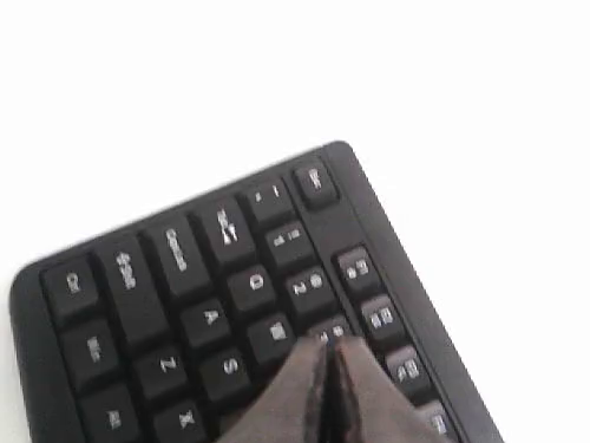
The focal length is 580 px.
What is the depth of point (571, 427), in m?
0.212
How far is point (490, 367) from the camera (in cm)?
21.9
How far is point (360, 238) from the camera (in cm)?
21.4
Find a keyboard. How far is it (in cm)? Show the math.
Location: (153, 329)
Edge pixels: (21, 382), (433, 310)
Size in pixels = √((433 - 21)² + (382 - 310)²) = 418 px
Real size ≈ 14.5 cm
Distance from the camera = focal length · real size / size in pixels = 580 · 14.5 / 418 = 20.1 cm
